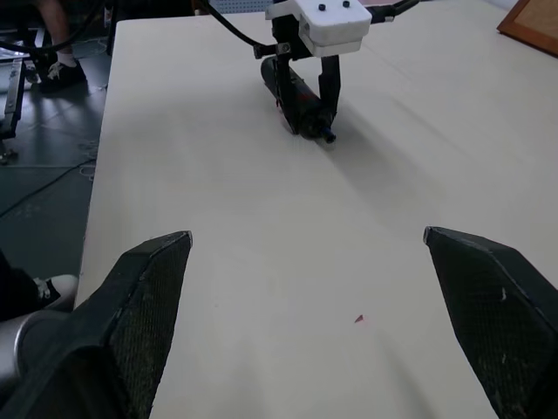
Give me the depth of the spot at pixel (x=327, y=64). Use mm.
Around 326 millimetres

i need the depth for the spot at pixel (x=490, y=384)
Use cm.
Around 7 centimetres

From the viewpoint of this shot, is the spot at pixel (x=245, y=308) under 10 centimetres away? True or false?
False

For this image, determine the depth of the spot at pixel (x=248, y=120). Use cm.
Around 36 centimetres

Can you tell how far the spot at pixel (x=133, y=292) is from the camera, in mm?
Around 65 millimetres

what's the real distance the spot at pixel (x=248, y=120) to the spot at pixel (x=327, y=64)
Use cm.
Around 10 centimetres

